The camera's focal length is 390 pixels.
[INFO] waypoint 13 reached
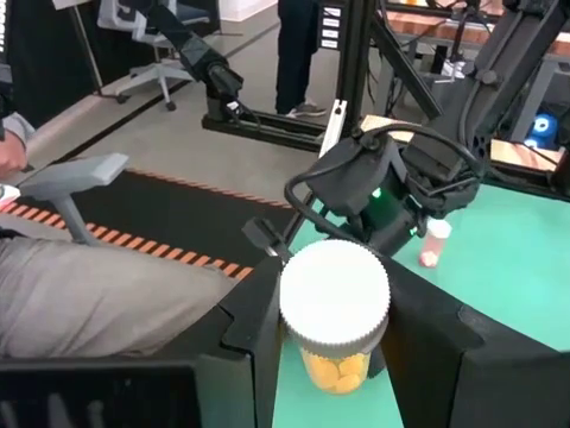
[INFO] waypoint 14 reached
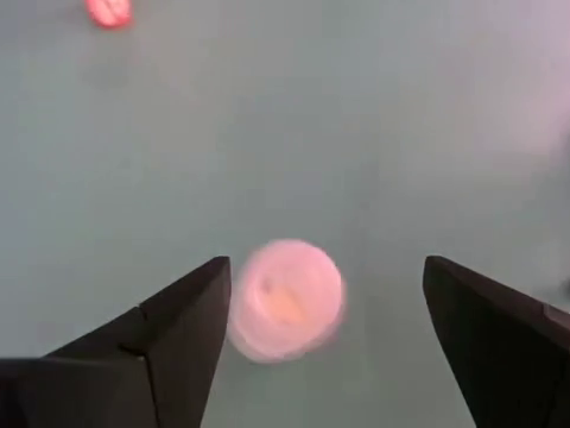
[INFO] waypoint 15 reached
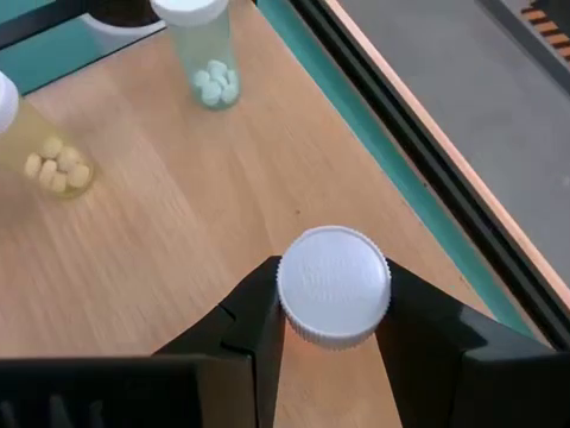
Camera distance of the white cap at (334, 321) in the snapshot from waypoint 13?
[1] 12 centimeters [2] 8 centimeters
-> 2
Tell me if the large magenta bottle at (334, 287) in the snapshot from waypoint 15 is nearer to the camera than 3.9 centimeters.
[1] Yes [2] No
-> 2
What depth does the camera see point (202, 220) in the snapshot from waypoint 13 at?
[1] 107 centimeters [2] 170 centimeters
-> 2
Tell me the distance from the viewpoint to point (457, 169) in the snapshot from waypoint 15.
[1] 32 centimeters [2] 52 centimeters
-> 1
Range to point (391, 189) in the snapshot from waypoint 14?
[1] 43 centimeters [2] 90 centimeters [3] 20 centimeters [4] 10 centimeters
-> 3
